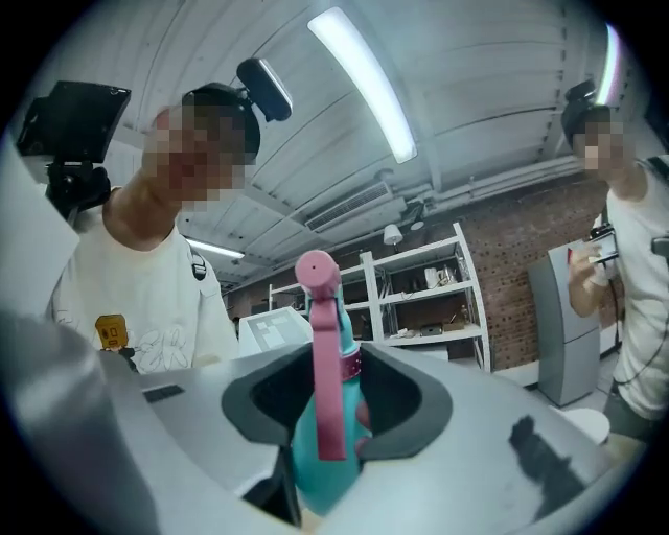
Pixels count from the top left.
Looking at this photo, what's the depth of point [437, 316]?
Somewhere near 1.84 m.
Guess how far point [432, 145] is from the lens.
About 1.22 m from the camera.
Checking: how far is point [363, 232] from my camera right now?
Close to 2.62 m.
